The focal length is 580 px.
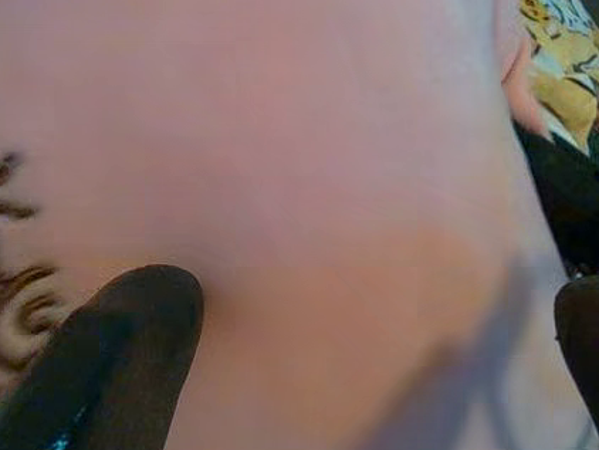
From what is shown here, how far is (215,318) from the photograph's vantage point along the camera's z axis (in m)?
0.109

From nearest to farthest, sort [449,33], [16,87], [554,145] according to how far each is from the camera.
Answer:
1. [16,87]
2. [449,33]
3. [554,145]

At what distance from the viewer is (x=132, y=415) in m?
0.072

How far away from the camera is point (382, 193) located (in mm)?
122

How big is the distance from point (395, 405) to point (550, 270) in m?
0.055

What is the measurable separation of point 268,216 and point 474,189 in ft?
0.167

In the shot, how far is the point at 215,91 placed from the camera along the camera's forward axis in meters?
0.108

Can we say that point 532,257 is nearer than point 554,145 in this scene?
Yes

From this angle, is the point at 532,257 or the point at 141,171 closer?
the point at 141,171

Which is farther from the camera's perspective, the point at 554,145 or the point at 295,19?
the point at 554,145

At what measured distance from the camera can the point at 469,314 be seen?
129 millimetres

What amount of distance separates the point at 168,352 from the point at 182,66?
5.2 cm

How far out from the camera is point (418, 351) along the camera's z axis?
0.406 feet

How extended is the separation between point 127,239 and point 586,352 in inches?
3.19

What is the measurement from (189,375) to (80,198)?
0.121 ft

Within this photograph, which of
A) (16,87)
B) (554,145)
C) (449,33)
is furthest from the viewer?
(554,145)

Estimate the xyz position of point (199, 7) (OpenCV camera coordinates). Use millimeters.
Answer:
(-18, -40, 108)

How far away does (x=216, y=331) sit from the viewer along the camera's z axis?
0.356 feet

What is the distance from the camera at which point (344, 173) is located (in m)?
0.118

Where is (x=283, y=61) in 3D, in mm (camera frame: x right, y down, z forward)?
(-3, -31, 113)

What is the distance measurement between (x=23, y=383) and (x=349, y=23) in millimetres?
89

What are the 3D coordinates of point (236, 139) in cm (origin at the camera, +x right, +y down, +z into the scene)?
(-1.2, -1.6, 10.9)

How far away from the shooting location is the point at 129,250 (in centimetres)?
10.5
